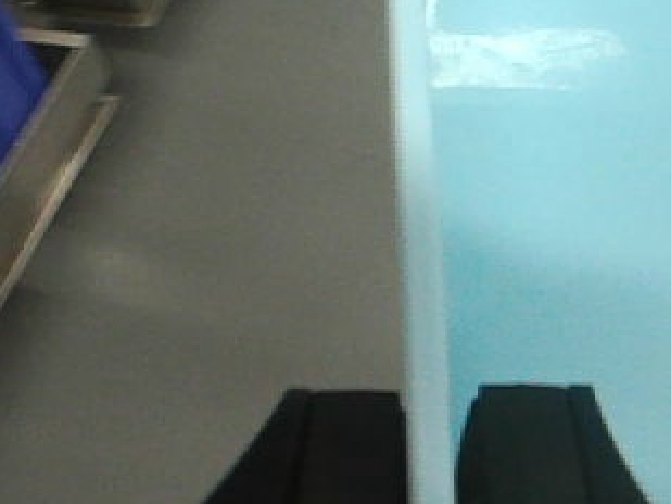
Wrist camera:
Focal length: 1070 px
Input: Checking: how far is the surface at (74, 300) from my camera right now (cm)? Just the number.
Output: 117.4
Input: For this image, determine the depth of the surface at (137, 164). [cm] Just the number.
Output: 126.9
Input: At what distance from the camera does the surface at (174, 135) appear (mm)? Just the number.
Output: 1299
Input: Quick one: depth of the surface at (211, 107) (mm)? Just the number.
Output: 1324
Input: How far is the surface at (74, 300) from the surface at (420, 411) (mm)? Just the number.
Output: 1113
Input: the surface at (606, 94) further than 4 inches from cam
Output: yep
